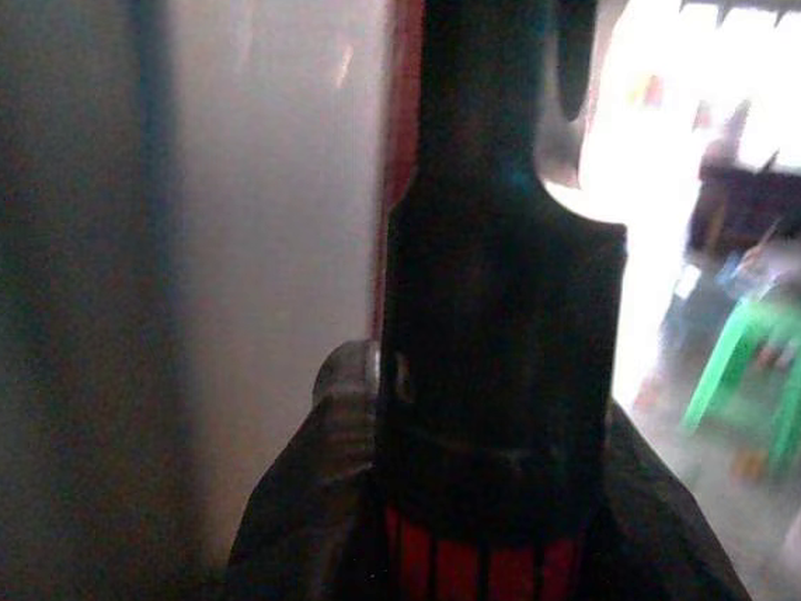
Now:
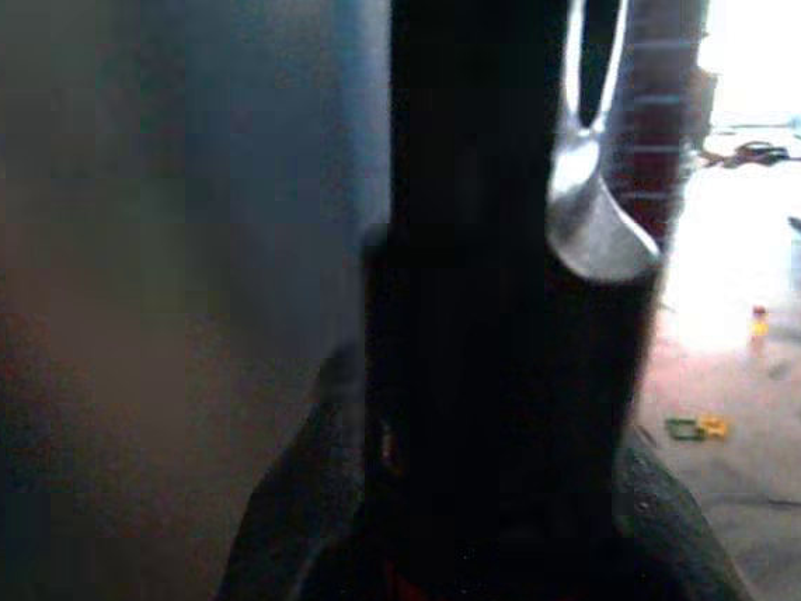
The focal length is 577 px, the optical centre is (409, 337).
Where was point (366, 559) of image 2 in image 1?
on the gripper
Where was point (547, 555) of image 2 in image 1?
on the gripper
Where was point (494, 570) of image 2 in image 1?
on the gripper
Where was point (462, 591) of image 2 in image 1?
on the gripper
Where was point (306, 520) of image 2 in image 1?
on the gripper
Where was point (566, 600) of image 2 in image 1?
on the gripper
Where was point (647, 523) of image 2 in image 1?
on the gripper
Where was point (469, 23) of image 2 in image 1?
on the gripper
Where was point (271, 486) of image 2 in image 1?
on the gripper
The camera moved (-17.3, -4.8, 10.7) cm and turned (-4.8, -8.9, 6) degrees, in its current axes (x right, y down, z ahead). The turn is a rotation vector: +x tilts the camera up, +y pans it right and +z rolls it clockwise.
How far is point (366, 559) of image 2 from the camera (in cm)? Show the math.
Same point in image 1: it moves with the camera, so can't triangulate
Depth ~ 6.0 cm
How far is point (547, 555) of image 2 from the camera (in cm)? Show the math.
Same point in image 1: it moves with the camera, so can't triangulate
Depth ~ 5.8 cm
